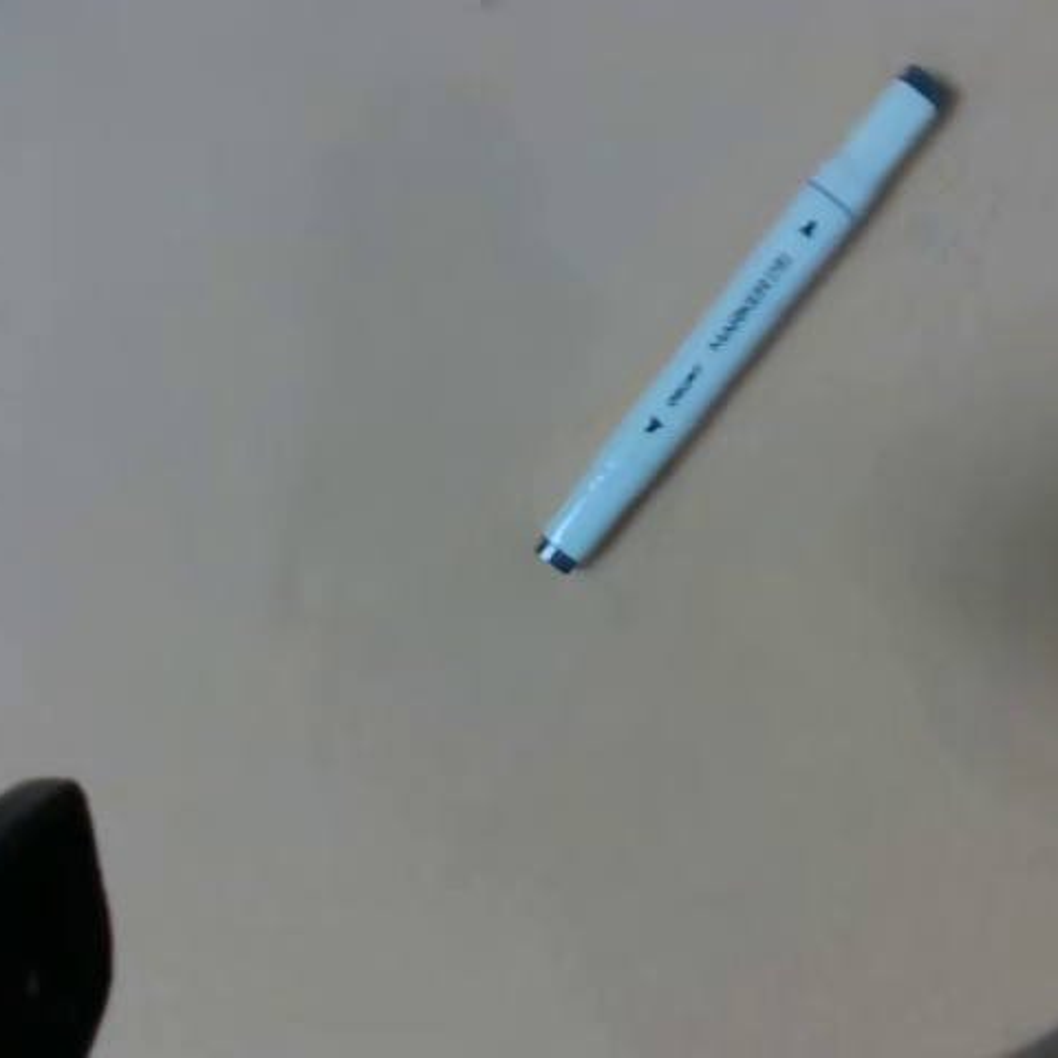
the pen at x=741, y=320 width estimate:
1.6 centimeters
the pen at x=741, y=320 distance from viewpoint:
33.1 centimeters
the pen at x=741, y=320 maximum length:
15.2 centimeters
